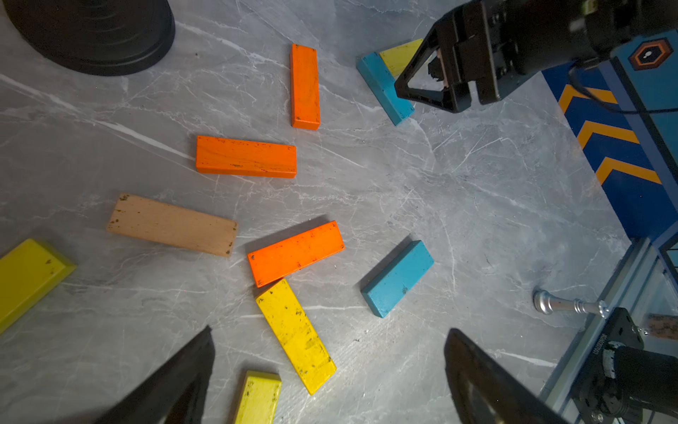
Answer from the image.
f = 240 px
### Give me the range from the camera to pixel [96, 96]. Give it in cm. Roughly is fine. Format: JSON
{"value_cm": 20}

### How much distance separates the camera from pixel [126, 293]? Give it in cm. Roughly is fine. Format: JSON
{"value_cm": 18}

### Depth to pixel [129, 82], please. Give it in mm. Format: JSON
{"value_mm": 213}

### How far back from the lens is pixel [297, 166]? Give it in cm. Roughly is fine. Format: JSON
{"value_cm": 25}

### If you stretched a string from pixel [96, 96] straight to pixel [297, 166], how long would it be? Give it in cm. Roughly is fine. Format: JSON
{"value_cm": 18}

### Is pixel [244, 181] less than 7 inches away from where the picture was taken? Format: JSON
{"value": false}

